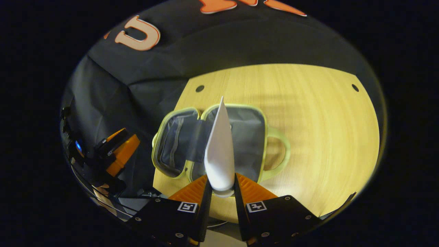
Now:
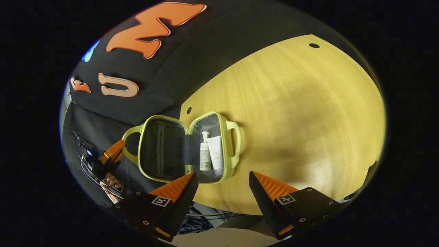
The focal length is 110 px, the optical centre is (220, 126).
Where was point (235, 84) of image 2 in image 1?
[275, 84]
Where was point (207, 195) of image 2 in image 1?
hidden
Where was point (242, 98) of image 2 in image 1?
[281, 102]
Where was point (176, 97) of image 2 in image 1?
[191, 68]
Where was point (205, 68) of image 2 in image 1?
[249, 52]
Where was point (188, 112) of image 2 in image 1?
[197, 90]
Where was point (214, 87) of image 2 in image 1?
[246, 76]
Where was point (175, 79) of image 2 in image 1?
[208, 47]
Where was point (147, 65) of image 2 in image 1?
[192, 17]
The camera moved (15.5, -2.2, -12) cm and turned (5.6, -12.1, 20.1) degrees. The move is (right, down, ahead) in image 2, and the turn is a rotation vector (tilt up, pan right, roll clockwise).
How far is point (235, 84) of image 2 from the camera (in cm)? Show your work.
Match in image 1: (275, 84)
Lens distortion: too large to triangulate
Estimated depth: about 47.6 cm
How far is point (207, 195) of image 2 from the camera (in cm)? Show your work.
Match in image 1: hidden, so can't triangulate
Estimated depth: about 39.9 cm
